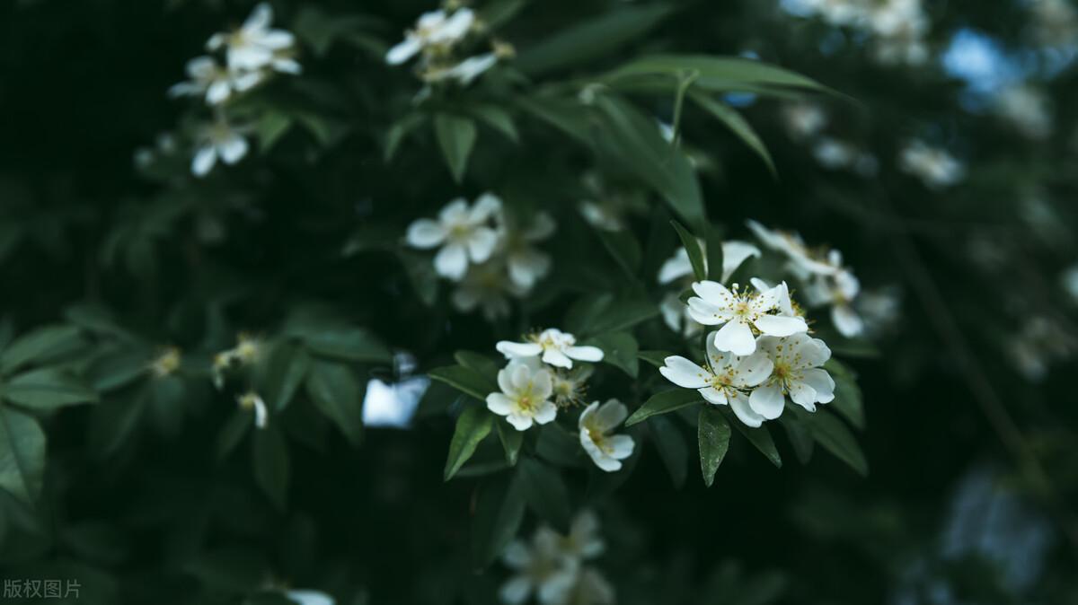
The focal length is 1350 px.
[request] Which of the two, the white flower at (723, 379) or the green leaf at (721, 74), is further from the camera?
[reply] the green leaf
[request] Pick the nearer of the flower cluster at (485, 252) and pixel (683, 392).
[reply] pixel (683, 392)
[request] What's the distance from my viewpoint to pixel (552, 263) (centimetres)?
[reply] 32.8 centimetres
[request] Is pixel (498, 413) further away from the camera than pixel (169, 488)? Reply YES or NO.
[reply] NO
[request] how far is the white flower at (723, 379) from the flower cluster at (485, 252) in real life
[centimetres]
[reply] 7.6 centimetres
